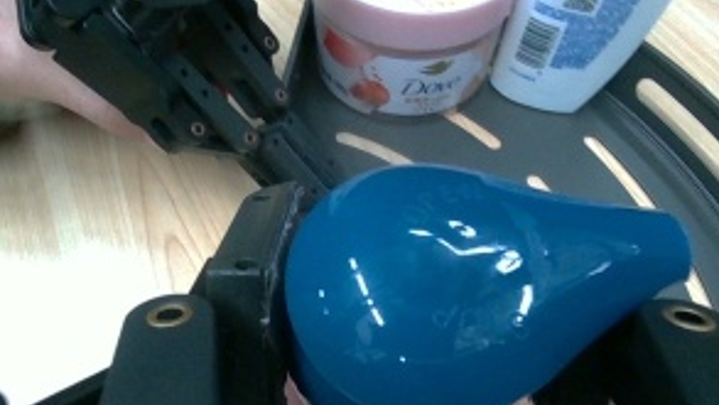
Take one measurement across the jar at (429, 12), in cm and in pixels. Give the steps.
True span ≈ 8.4 cm
Edge pixels: (315, 12), (509, 12)
Span in pixels = 509 - 315 = 194 px
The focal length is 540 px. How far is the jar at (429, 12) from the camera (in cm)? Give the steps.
Distance = focal length · true span / span in pixels = 540 · 8.4 / 194 = 23.4 cm
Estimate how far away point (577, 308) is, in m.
0.07
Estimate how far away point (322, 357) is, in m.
0.07
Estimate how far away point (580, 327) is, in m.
0.07
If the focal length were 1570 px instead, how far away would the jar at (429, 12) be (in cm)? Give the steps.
Distance = focal length · true span / span in pixels = 1570 · 8.4 / 194 = 68.0 cm
